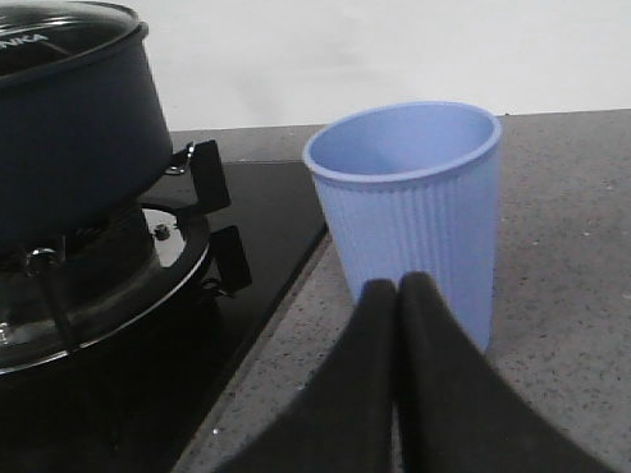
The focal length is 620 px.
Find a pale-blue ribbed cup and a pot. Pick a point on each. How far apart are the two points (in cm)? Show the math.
Pale-blue ribbed cup: pixel (437, 179), depth ≈ 22.5 cm
Pot: pixel (78, 141), depth ≈ 30.9 cm
Gap in the image plane ≈ 17.1 cm
Depth gap = 30.9 − 22.5 = 8.4 cm
Distance = √(gap in the image plane² + depth gap²) = √(17.1² + 8.4²) = 19.1 cm
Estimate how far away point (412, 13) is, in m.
0.54
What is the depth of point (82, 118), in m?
0.31
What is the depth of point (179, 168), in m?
0.40
